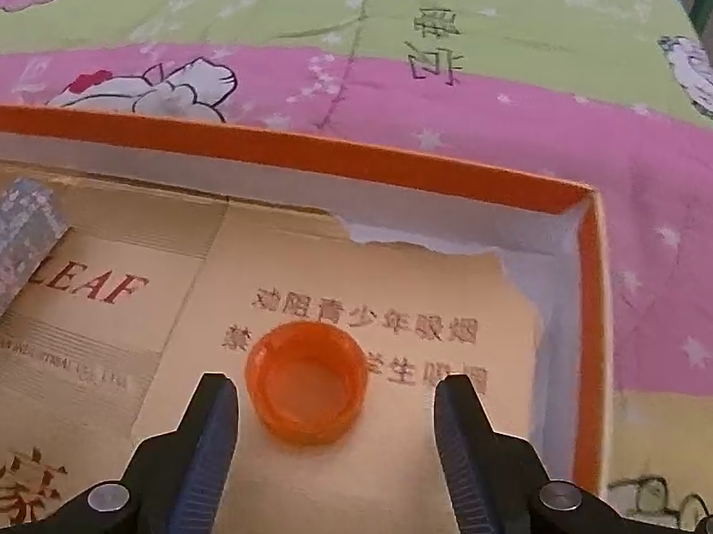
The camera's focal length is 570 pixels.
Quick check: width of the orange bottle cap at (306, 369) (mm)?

29 millimetres

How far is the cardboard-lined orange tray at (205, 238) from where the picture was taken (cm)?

17.4 centimetres

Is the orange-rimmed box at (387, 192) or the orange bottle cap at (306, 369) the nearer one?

the orange bottle cap

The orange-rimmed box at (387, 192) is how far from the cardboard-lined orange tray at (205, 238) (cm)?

5.9 centimetres

